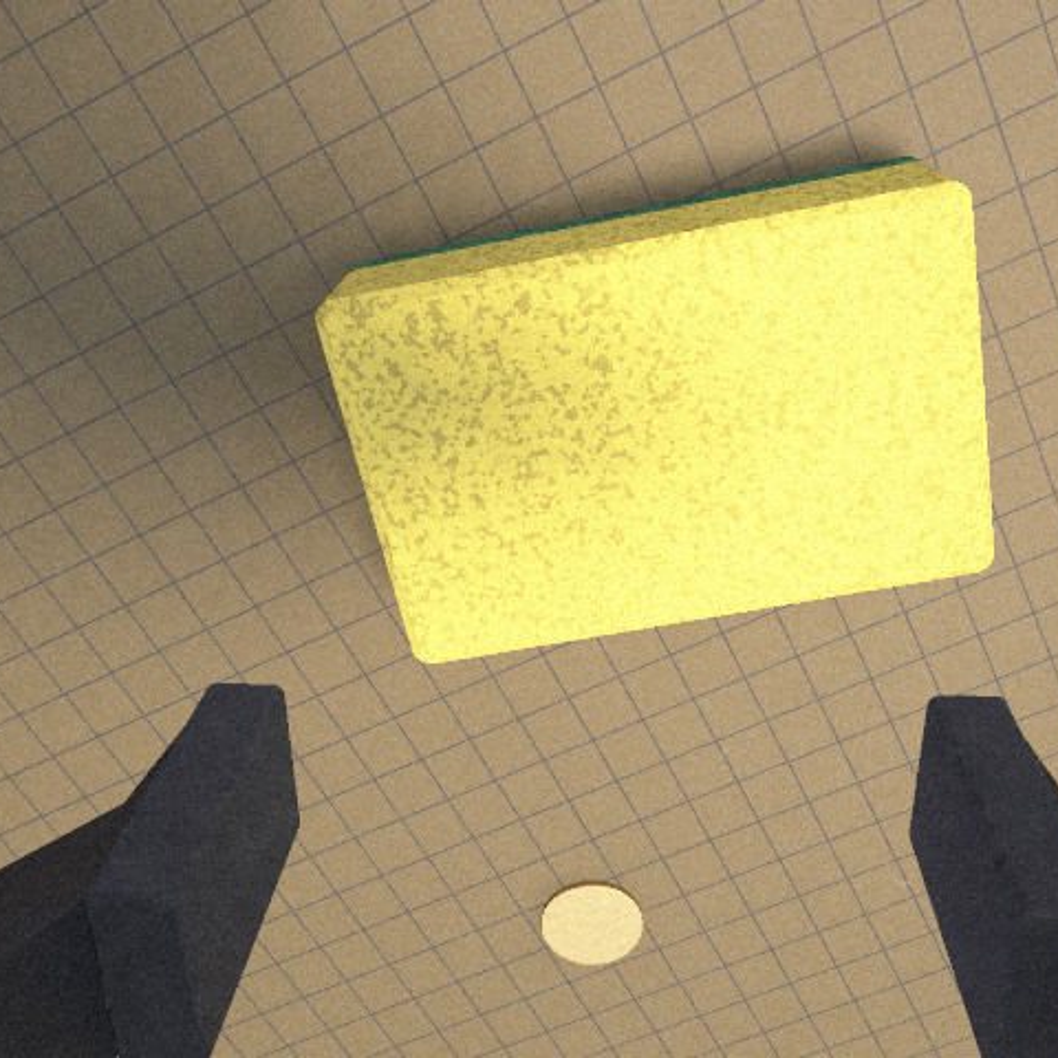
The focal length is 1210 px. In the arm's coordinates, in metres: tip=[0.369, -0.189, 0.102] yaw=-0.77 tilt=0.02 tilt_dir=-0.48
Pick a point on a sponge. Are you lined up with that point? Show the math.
Sponge: at (671, 408)
Where the gripper would land: (602, 458)
Gap right in the picture ≈ 0.011 m
Gap up in the picture ≈ 0.008 m
Picture right, in the arm's axes = (cos(yaw), sin(yaw)) = (cos(-0.77), sin(-0.77)) = (0.718, -0.696)
Picture up, in the arm's axes = (-sin(yaw), cos(yaw)) = (0.696, 0.718)
Move = gap right × picture right + gap up × picture up = 0.011 × (0.718, -0.696) + 0.008 × (0.696, 0.718) = (0.013, -0.002) m
Goal = tip + move = (0.369, -0.189) + (0.013, -0.002) = (0.382, -0.191) m
Length of the move = √(0.013² + (-0.002)²) = 0.013 m
Lined up (within 0.02 m)? 0.013 < 0.02, so yes
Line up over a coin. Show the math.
Coin: at (591, 922)
Where the gripper would land: (602, 458)
Gap right in the picture ≈ -0.001 m
Gap up in the picture ≈ -0.127 m
Picture right, in the arm's axes = (cos(yaw), sin(yaw)) = (cos(-0.77), sin(-0.77)) = (0.718, -0.696)
Picture up, in the arm's axes = (-sin(yaw), cos(yaw)) = (0.696, 0.718)
Move = gap right × picture right + gap up × picture up = -0.001 × (0.718, -0.696) + (-0.127) × (0.696, 0.718) = (-0.089, -0.090) m
Goal = tip + move = (0.369, -0.189) + (-0.089, -0.090) = (0.280, -0.279) m
Length of the move = √((-0.089)² + (-0.090)²) = 0.127 m
Lined up before the move (within 0.02 m)? 0.127 ≥ 0.02, so no
